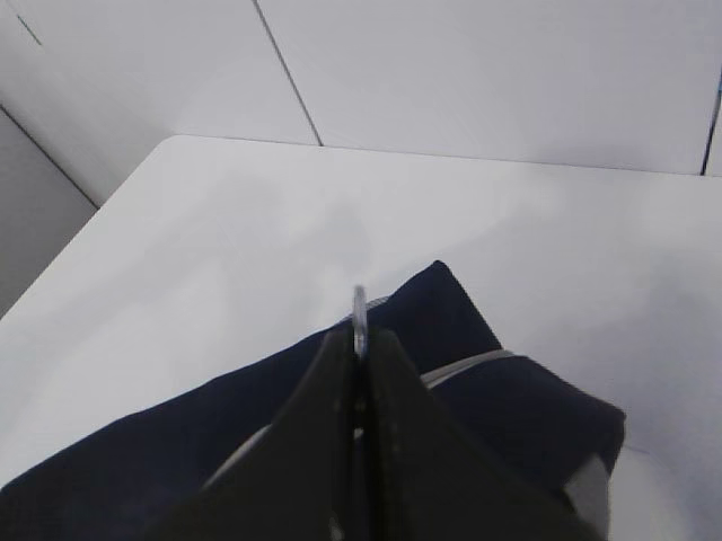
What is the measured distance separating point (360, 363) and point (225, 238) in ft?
1.850

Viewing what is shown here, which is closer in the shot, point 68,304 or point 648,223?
point 648,223

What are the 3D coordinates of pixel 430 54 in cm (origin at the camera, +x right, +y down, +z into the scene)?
(6.1, -18.0, 51.1)

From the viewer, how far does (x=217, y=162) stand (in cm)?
75.1

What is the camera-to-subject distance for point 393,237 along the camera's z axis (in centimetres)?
56.1

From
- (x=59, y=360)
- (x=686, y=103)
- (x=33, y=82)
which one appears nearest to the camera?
(x=686, y=103)

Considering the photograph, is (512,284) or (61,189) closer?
(512,284)

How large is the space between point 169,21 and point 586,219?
499 mm

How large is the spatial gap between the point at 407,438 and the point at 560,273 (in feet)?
1.400

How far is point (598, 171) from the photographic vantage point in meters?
0.529

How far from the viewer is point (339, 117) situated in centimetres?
63.8

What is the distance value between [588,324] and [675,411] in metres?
0.086

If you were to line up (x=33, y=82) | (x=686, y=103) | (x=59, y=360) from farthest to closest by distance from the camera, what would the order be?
(x=33, y=82)
(x=59, y=360)
(x=686, y=103)

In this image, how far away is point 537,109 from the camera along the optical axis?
50.9 centimetres

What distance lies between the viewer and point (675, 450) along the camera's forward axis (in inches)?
14.27

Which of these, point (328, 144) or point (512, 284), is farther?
point (328, 144)

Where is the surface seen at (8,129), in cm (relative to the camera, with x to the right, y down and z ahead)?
(-65.6, -22.4, 103.1)

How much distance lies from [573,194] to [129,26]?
54.9 centimetres

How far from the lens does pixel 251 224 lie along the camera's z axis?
0.647 meters

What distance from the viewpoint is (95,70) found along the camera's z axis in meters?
0.786

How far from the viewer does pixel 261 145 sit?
742 millimetres

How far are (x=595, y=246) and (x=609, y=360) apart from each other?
0.108 meters

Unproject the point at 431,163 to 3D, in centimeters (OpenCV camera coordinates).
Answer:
(7.5, -9.5, 61.3)
